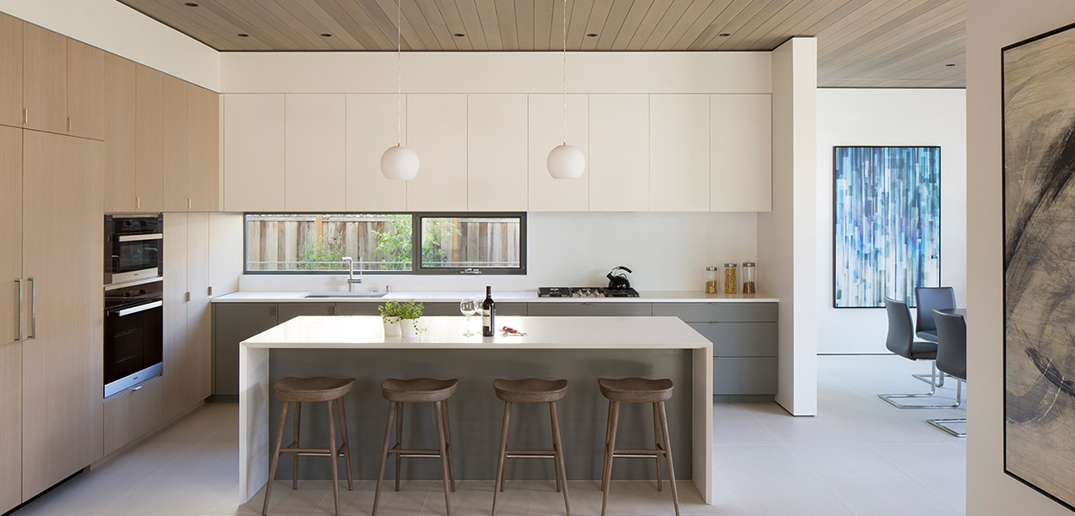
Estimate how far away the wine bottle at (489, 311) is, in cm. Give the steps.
Endpoints: (487, 285), (489, 336)
Physical size ≈ 27.1 cm
Size in the image = √((489 - 487)² + (336 - 285)²) = 51 px
Focal length ≈ 690 px
Distance from the camera = focal length · physical size / size in the image = 690 · 27.1 / 51 = 366.6 cm
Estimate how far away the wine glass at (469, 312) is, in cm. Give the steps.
Endpoints: (470, 296), (470, 336)
Physical size ≈ 21.0 cm
Size in the image = 336 - 296 = 40 px
Distance from the camera = focal length · physical size / size in the image = 690 · 21.0 / 40 = 362.2 cm
